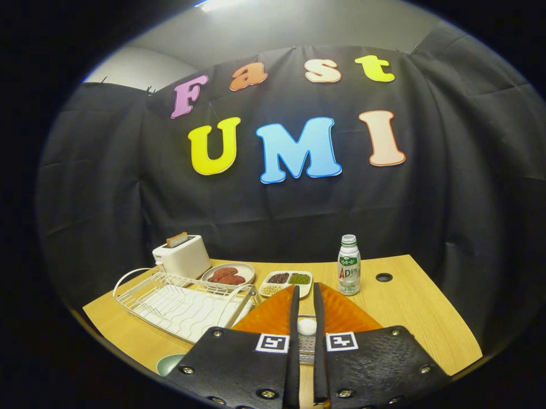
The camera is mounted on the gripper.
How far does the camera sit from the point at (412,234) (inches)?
25.3
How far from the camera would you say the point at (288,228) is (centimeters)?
79.5
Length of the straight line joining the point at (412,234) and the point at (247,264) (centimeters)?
71.9
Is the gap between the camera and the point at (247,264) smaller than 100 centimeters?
yes
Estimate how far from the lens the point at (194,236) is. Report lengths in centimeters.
71.0
